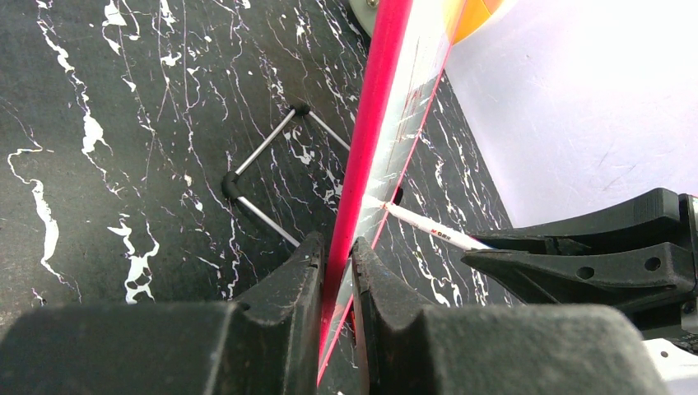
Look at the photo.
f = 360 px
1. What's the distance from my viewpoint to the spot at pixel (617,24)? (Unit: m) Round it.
0.62 meters
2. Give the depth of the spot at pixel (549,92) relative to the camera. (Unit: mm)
702 millimeters
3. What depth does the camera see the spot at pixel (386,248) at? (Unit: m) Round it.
0.42 meters
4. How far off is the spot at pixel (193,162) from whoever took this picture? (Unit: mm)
281 millimeters
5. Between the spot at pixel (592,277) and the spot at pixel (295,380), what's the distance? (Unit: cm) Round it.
20 centimeters
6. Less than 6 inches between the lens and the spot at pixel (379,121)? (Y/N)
Y
